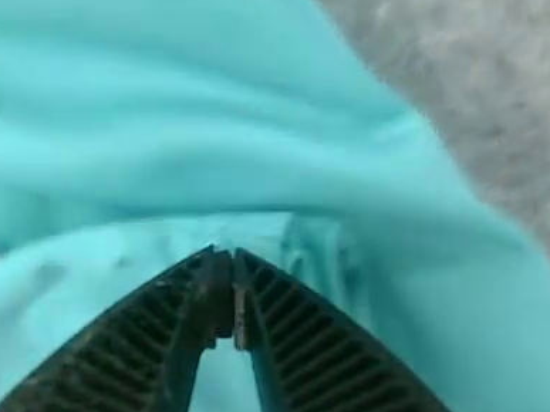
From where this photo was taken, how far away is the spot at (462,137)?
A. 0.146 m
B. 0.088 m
A

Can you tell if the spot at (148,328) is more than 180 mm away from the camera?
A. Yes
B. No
B

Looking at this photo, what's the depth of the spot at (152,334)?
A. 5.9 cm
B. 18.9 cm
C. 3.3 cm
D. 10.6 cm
D

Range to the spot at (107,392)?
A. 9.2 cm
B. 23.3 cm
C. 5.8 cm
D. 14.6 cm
A

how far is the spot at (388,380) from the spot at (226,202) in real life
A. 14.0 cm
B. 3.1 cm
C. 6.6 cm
C

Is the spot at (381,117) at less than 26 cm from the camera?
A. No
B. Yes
B

